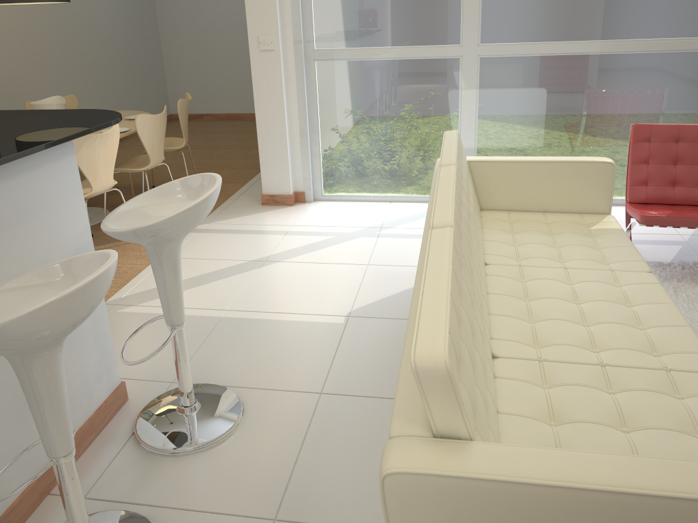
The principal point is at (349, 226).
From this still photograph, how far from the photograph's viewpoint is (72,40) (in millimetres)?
7128

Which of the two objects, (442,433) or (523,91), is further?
(523,91)

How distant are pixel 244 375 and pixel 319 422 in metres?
0.51

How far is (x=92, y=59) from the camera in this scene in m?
7.52

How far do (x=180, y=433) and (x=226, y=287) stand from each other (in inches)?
55.6

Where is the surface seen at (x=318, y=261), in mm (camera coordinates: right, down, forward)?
(-202, 239, 4011)

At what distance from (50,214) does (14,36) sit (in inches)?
200

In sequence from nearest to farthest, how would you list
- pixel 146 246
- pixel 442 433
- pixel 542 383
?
pixel 442 433 → pixel 542 383 → pixel 146 246

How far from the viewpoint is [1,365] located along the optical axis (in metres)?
1.92

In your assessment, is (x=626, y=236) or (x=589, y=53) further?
(x=589, y=53)

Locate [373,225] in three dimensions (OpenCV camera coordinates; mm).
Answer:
(191, -1, 4625)

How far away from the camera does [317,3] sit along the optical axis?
15.5 ft

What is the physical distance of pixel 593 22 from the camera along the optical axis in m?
4.43

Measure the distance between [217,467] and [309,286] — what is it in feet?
5.06

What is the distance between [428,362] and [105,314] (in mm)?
1731

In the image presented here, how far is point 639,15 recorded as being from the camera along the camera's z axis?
4.36m

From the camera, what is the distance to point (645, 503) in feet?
3.59

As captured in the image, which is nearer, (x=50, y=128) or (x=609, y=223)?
(x=50, y=128)

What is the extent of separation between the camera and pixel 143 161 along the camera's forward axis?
197 inches

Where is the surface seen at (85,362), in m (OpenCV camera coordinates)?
(-1.03, 0.54, 2.36)

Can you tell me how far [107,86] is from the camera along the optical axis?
7849mm

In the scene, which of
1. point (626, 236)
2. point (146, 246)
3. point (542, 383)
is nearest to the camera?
point (542, 383)

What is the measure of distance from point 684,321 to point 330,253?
2344mm
